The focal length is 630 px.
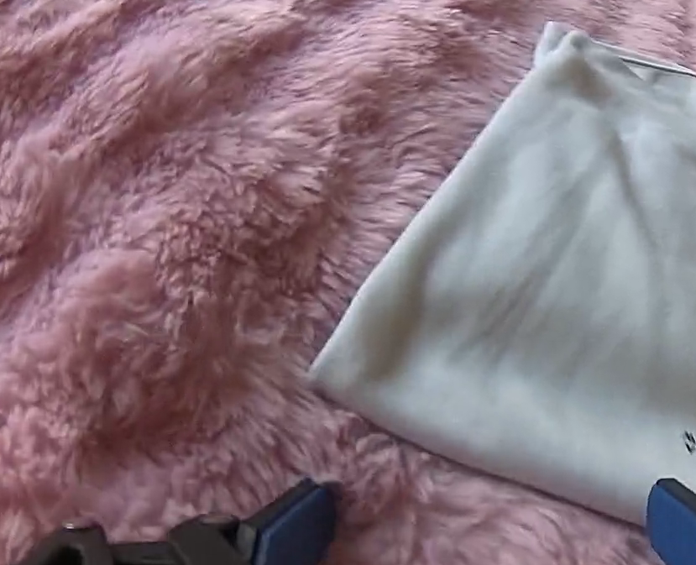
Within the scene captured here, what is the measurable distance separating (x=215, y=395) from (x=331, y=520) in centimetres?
4.3

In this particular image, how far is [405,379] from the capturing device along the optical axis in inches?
6.50

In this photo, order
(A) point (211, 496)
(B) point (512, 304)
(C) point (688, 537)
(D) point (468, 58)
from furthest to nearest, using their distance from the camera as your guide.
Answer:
(D) point (468, 58) → (B) point (512, 304) → (A) point (211, 496) → (C) point (688, 537)

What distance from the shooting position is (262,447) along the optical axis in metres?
0.152

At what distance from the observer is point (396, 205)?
0.209m

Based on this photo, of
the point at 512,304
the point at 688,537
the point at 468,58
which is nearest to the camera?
the point at 688,537

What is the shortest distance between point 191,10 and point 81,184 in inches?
4.32

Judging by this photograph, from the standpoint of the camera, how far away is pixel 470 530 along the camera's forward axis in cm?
15.0

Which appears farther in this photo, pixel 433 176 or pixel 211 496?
pixel 433 176

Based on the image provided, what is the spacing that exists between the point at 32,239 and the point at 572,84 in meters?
0.223

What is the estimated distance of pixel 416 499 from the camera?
153 millimetres

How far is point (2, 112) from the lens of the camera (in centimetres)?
19.2

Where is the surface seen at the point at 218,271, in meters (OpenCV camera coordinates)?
(-0.036, -0.003, 0.172)

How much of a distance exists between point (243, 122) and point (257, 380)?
9.4cm

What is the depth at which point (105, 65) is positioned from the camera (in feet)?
0.710

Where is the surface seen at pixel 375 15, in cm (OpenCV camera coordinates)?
(0.8, -12.3, 27.4)

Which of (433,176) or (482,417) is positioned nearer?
(482,417)

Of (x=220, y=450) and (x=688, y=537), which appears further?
(x=220, y=450)

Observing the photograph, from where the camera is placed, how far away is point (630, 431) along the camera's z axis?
16.2cm

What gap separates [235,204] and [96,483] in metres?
0.090

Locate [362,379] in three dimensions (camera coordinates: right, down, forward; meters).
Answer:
(0.004, 0.025, 0.164)

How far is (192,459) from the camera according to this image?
0.145 meters

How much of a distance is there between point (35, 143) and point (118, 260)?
60mm
